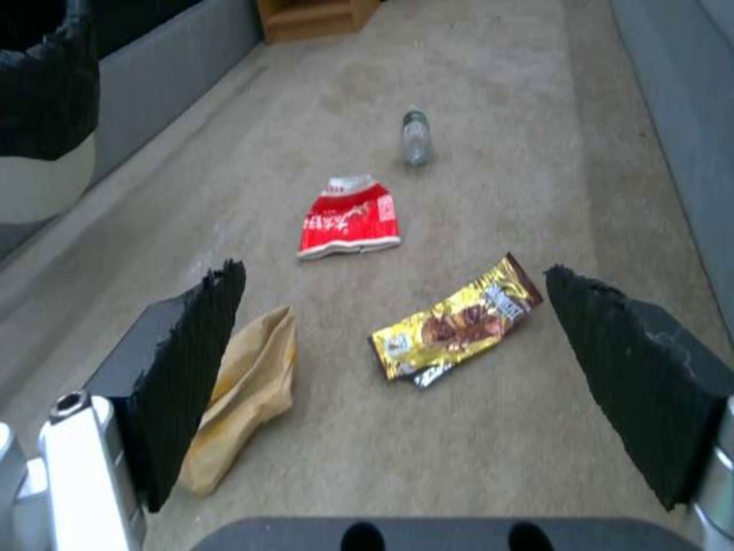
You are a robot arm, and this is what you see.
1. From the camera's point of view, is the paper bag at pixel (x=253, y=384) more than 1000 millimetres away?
Nope
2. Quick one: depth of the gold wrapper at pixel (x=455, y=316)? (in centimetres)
Approx. 46.3 centimetres
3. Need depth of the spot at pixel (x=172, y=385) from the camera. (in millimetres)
Approx. 78 millimetres
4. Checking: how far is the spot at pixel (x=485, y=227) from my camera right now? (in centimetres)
Approx. 57.6 centimetres
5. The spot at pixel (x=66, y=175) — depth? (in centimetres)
Approx. 52.6 centimetres
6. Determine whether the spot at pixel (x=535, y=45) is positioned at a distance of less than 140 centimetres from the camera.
Yep
